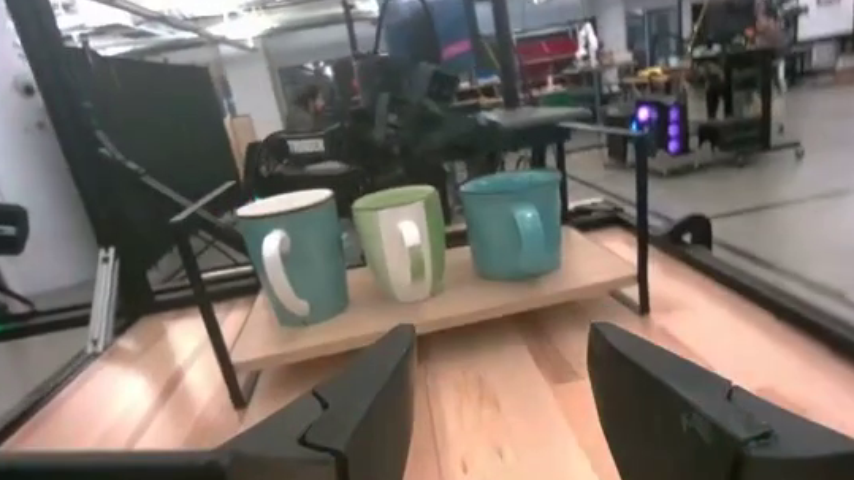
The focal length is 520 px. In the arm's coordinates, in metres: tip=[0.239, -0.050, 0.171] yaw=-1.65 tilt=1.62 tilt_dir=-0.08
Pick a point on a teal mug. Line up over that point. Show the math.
Teal mug: at (509, 200)
Spot straight below the gripper: below the picture
Gap right in the picture ≈ 0.038 m
Gap up in the picture ≈ 0.393 m
Picture right, in the arm's axes = (cos(yaw), sin(yaw)) = (cos(-1.65), sin(-1.65)) = (-0.079, -0.997)
Picture up, in the arm's axes = (-sin(yaw), cos(yaw)) = (0.997, -0.079)
Move = gap right · picture right + gap up · picture up = 0.038 · (-0.079, -0.997) + 0.393 · (0.997, -0.079) = (0.389, -0.069) m
New position = tip + move = (0.239, -0.050) + (0.389, -0.069) = (0.628, -0.119) m
Length of the move = √(0.389² + (-0.069)²) = 0.395 m
Lined up before moving (within 0.02 m)? 0.395 ≥ 0.02, so no
